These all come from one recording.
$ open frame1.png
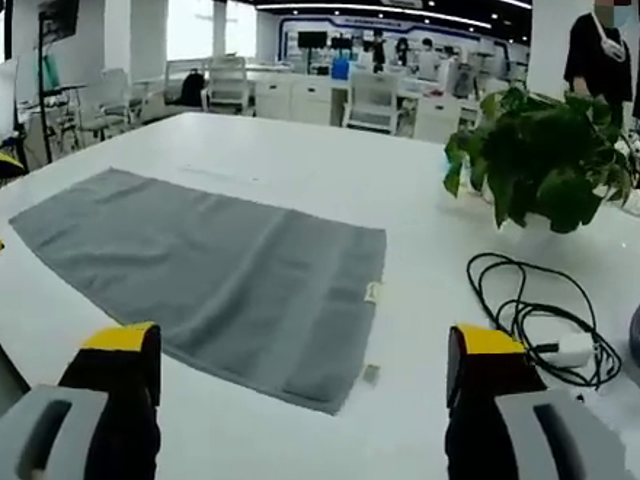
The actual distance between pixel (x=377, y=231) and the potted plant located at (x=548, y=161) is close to 32 centimetres.
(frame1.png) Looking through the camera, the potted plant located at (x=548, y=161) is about 36 centimetres away.
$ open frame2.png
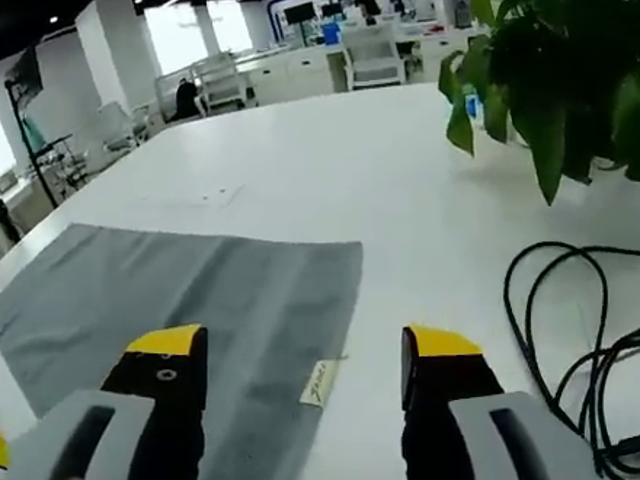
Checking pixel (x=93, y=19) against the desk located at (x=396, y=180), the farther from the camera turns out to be pixel (x=93, y=19).
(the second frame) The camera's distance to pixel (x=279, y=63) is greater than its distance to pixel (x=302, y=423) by 219 centimetres.
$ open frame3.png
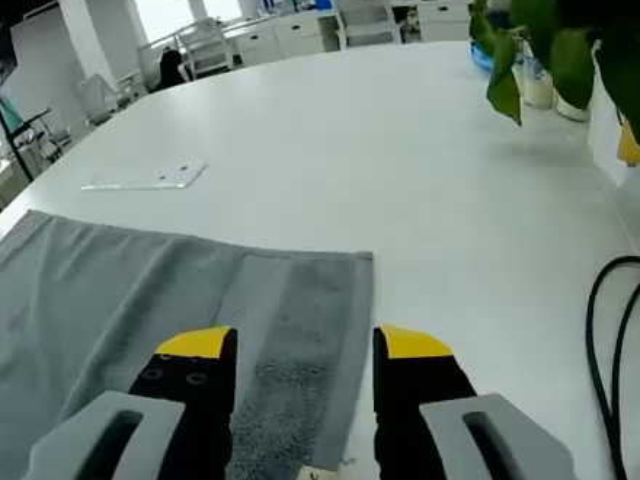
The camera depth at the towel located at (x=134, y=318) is 21 centimetres.
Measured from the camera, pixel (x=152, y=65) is 228 centimetres away.
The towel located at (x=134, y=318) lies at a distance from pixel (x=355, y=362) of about 18 centimetres.
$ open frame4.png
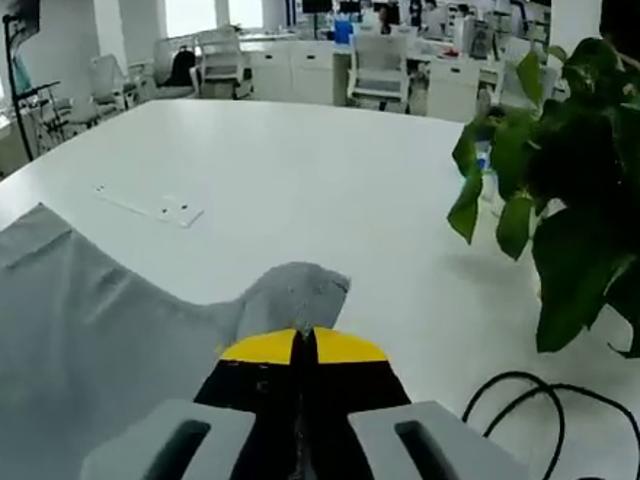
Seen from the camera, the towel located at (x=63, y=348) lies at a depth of 24 centimetres.
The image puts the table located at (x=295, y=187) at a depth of 50 centimetres.
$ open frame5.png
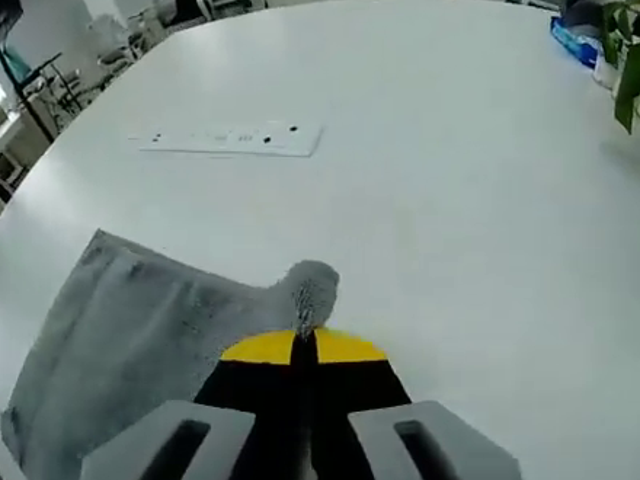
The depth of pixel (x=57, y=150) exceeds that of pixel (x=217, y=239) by 24 centimetres.
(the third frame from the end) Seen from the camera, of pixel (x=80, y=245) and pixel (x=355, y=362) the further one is pixel (x=80, y=245).
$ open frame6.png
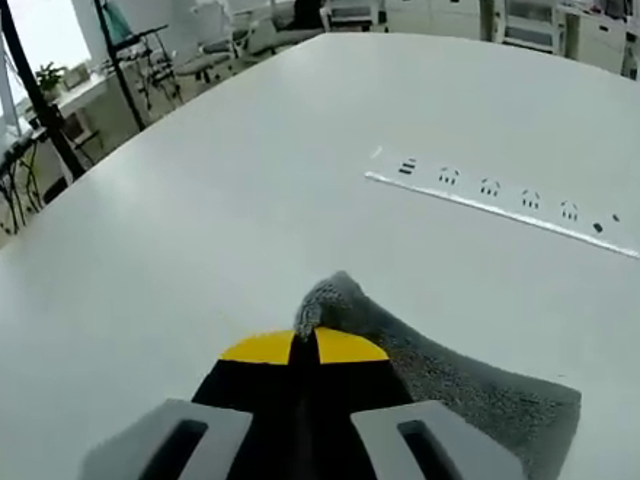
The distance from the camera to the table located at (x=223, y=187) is 32 centimetres.
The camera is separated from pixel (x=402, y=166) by 30 centimetres.
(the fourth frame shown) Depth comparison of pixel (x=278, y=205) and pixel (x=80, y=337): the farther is pixel (x=278, y=205).
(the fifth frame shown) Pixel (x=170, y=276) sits 27 centimetres from the camera.
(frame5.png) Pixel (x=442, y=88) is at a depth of 34 centimetres.
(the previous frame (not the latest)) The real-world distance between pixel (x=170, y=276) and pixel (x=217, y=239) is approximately 6 centimetres.
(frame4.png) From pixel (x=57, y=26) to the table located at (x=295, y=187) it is 507 centimetres.
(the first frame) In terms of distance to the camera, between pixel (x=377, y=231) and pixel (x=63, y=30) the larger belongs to pixel (x=63, y=30).
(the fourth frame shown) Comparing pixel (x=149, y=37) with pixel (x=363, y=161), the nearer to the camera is pixel (x=363, y=161).
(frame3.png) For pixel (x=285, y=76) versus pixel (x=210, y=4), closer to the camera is pixel (x=285, y=76).
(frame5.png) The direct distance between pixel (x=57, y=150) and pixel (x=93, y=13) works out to 407 centimetres.
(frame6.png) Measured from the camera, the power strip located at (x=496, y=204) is 24 centimetres away.
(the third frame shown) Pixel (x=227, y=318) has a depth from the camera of 21 centimetres.
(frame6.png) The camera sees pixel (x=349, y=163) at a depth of 31 centimetres.
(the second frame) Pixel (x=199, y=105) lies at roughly 238 centimetres from the camera.
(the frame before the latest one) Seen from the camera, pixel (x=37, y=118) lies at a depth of 113 centimetres.
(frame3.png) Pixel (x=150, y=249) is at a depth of 28 centimetres.
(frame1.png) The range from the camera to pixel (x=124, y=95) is 262 centimetres.
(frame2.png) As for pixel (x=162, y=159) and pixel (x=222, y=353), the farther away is pixel (x=162, y=159).
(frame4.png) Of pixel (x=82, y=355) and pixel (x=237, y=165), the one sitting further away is pixel (x=237, y=165).
